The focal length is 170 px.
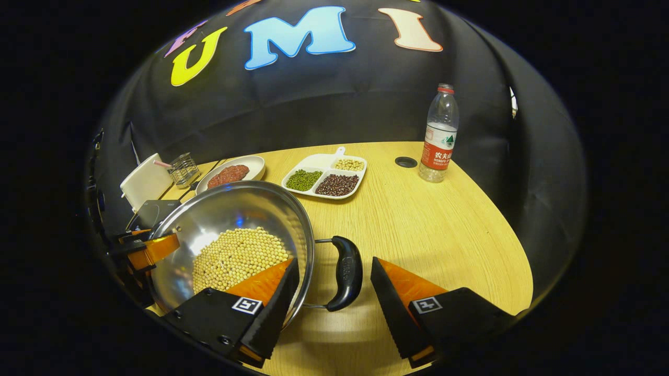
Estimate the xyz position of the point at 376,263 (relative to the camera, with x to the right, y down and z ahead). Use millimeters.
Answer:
(36, 73, 133)

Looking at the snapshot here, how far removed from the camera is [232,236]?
0.767 feet

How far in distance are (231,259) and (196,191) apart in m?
0.27

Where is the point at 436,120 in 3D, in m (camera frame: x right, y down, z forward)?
(0.185, -0.151, 0.244)

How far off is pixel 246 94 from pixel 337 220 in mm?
551

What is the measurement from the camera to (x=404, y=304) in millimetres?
71

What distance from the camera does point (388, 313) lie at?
3.21 inches

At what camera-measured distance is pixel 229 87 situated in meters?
0.39

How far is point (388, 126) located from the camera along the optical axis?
0.49 metres

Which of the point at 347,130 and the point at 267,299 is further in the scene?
the point at 347,130

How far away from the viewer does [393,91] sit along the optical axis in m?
0.41

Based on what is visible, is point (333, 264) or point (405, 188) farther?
point (405, 188)

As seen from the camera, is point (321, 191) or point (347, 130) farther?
point (347, 130)

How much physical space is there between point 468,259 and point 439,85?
0.34 meters

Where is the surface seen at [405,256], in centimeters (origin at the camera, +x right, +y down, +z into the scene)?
(9.2, 9.7, 19.5)

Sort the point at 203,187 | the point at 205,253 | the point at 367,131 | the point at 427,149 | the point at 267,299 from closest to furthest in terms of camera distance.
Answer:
the point at 267,299, the point at 205,253, the point at 427,149, the point at 203,187, the point at 367,131

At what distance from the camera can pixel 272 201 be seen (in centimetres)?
22.6

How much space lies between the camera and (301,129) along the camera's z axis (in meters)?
0.52

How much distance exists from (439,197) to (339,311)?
0.28 meters

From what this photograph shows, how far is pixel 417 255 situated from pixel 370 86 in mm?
514

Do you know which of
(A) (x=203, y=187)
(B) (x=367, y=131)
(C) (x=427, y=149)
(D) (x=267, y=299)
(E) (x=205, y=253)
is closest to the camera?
(D) (x=267, y=299)

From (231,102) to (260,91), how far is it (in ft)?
0.41

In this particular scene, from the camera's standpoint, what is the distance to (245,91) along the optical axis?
411 mm
